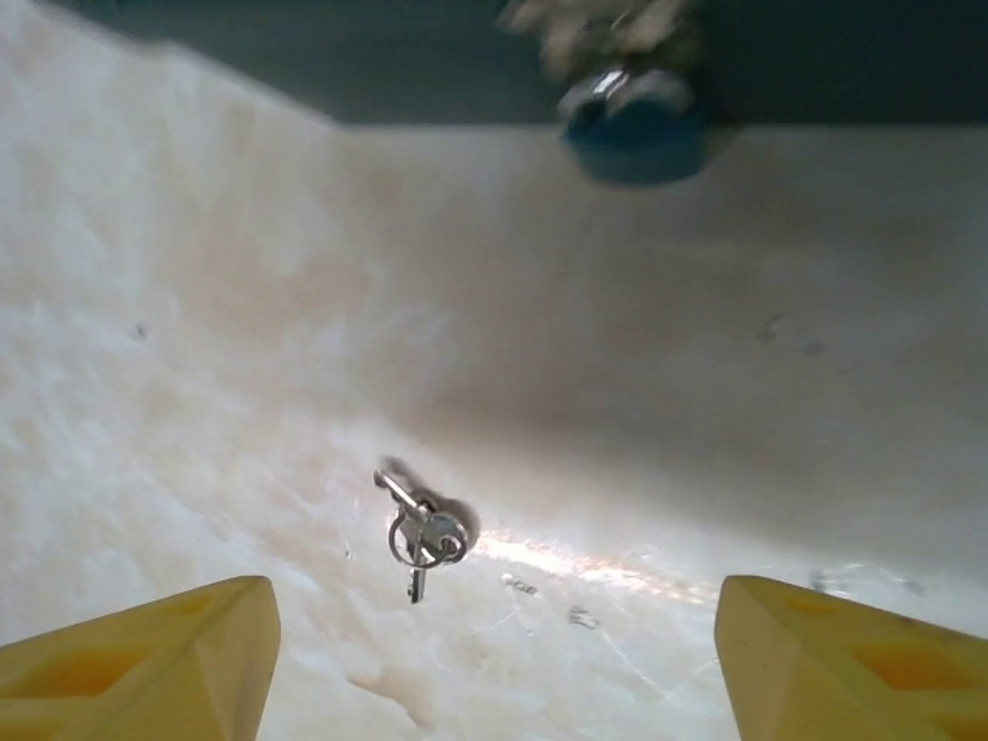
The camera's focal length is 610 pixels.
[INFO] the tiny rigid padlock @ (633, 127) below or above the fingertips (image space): above
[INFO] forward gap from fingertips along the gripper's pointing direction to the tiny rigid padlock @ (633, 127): 0.041 m
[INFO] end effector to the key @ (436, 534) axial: 0.053 m
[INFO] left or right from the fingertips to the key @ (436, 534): left
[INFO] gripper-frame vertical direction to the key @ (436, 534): down
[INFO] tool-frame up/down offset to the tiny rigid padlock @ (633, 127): up by 0.066 m
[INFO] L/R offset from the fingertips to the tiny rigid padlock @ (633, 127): right by 0.023 m
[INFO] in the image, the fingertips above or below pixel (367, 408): below
